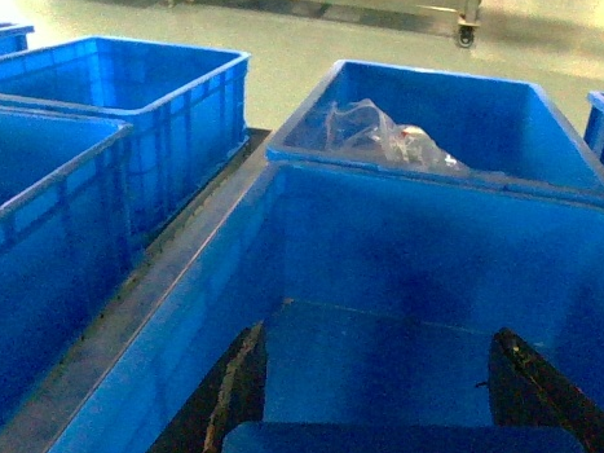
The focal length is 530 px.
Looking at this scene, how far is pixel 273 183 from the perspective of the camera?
46.8 cm

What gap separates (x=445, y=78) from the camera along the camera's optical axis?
0.880 metres

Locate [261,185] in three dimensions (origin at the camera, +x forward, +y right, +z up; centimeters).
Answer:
(45.2, -3.4, 3.5)

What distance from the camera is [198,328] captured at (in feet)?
1.069

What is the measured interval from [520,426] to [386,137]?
2.082 feet

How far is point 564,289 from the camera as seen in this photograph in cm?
47.7

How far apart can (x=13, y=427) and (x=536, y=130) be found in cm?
74.8

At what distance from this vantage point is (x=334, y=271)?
0.538 meters

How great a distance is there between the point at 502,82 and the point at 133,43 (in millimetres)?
664

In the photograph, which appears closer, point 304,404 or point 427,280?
point 304,404

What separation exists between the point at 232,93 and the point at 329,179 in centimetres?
45.8

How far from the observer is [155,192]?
67.4cm

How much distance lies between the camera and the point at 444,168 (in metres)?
0.499

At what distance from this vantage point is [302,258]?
1.768 feet

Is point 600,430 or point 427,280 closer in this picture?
point 600,430

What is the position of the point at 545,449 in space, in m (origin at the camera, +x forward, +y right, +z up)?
(0.071, 0.034, -0.032)

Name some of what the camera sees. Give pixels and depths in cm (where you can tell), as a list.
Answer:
- large blue plastic crate (296, 249): 53.5 cm
- crumpled clear plastic bag (373, 132)

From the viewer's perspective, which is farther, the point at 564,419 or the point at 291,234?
the point at 291,234
